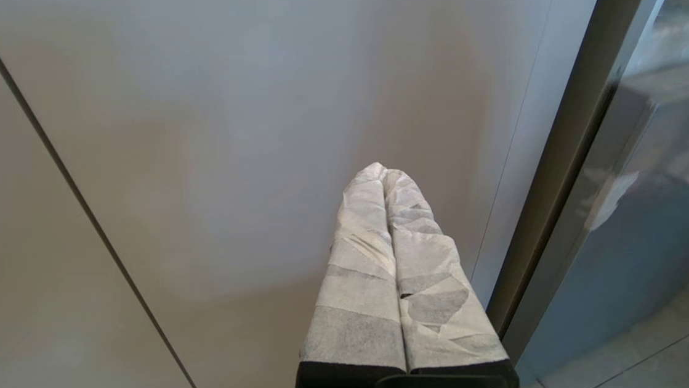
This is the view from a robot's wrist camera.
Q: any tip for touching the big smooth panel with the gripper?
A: Press lightly, avoid scuffing it
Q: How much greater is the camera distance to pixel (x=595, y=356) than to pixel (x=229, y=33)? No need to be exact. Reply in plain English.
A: Pixel (x=595, y=356) is 72 centimetres farther back.
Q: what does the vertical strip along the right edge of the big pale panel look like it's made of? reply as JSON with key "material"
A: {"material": "metal"}
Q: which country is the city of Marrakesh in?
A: Marrakesh is in Morocco.
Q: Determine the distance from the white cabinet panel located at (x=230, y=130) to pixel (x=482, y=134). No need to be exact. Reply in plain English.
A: Close to 30 centimetres.
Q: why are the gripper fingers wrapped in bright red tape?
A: The wrapping on the fingers isn't red, it's an off-white, papery-looking tape.
